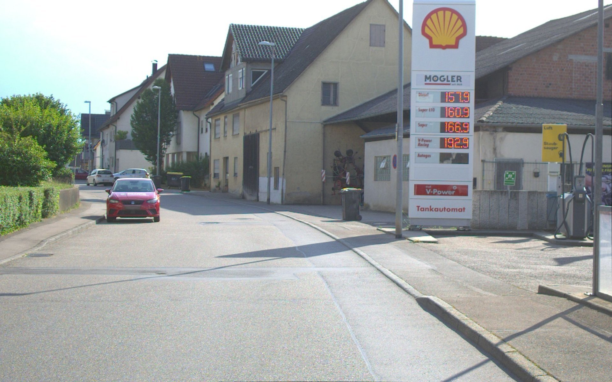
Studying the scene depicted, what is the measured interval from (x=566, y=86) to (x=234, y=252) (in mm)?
27208

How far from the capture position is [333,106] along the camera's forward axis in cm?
5656

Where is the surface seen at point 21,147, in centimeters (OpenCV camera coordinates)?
(-894, -123, 3456)

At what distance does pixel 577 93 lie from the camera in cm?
4582

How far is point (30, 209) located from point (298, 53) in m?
40.7

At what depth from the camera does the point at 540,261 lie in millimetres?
19972

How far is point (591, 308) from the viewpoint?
11687mm

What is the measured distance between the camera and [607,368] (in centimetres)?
803

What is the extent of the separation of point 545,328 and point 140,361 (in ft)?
12.4

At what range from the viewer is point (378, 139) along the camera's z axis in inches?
1809

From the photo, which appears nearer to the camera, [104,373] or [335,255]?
[104,373]

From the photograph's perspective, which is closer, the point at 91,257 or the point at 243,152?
the point at 91,257

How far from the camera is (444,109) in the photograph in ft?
95.4

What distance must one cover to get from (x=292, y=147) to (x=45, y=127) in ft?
72.9

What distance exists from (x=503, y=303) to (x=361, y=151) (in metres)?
42.2

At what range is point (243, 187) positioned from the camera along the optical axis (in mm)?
69148

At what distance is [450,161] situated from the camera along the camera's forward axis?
29137mm

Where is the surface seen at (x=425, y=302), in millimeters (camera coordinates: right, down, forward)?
(1503, 1426, 13539)

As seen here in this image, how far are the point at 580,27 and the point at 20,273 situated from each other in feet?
127

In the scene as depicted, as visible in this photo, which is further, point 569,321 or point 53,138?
point 53,138

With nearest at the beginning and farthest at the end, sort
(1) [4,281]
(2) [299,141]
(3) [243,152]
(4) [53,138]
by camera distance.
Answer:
(1) [4,281] → (4) [53,138] → (2) [299,141] → (3) [243,152]

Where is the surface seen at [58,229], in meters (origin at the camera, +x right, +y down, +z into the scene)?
(-6.42, 1.11, 28.59)

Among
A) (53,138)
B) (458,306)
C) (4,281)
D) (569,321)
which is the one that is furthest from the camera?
(53,138)
